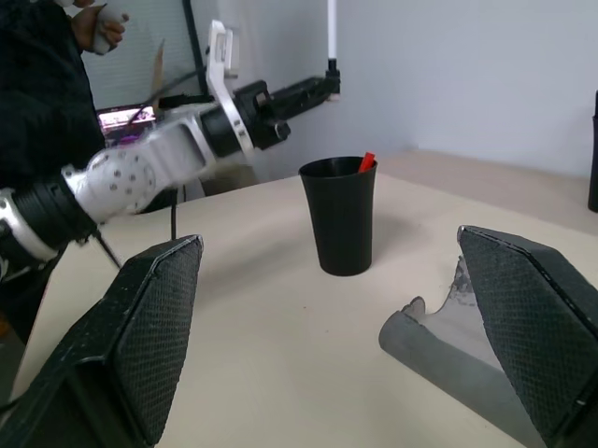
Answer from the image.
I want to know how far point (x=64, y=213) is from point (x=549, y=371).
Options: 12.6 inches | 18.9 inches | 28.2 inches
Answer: 12.6 inches
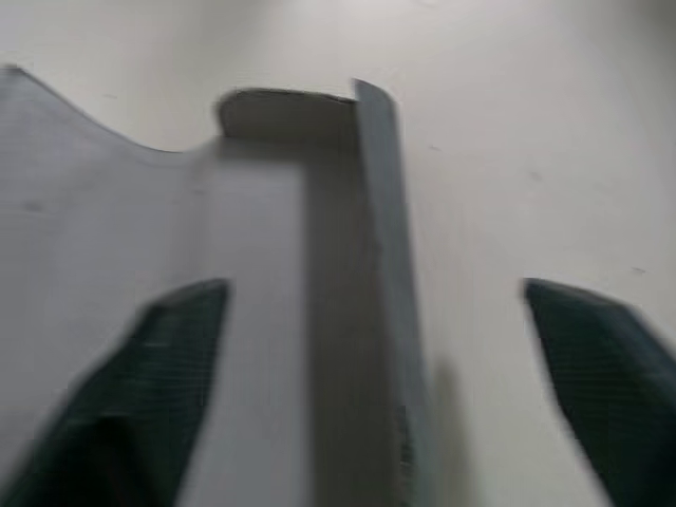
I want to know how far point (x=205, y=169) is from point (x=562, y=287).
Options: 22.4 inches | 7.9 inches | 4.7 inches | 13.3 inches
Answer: 4.7 inches
